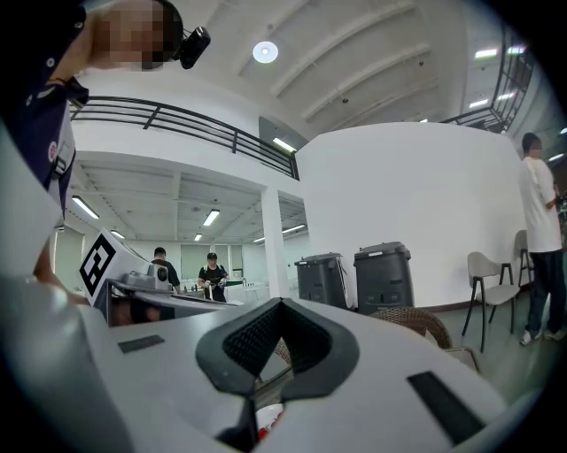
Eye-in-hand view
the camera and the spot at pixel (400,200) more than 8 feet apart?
no
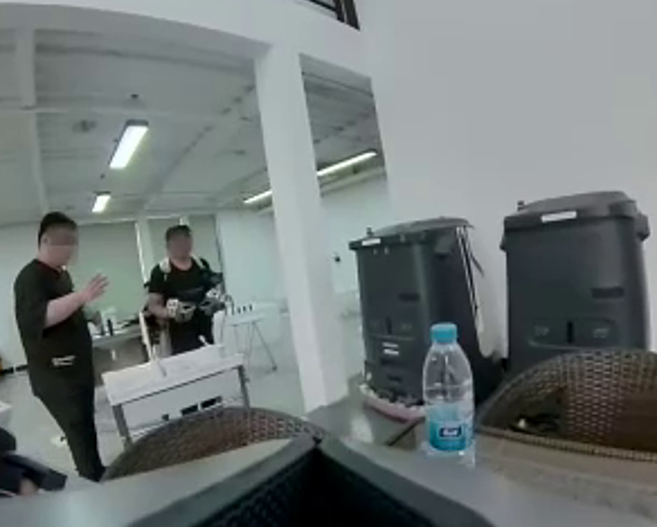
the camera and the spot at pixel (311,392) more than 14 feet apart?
no
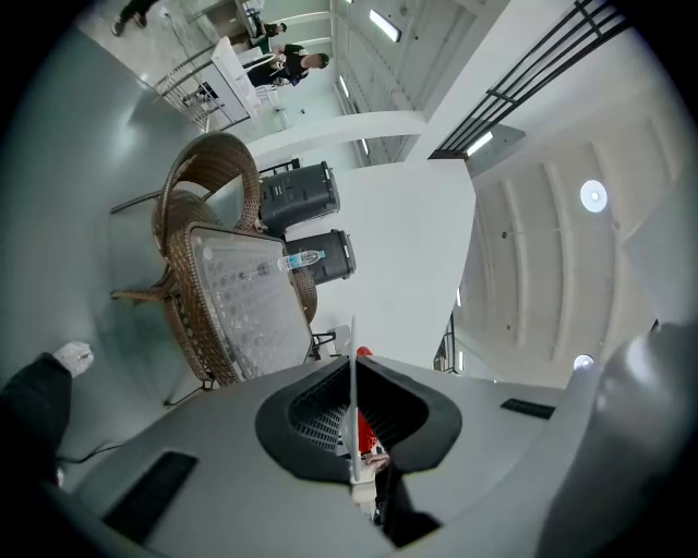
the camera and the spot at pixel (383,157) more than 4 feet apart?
yes
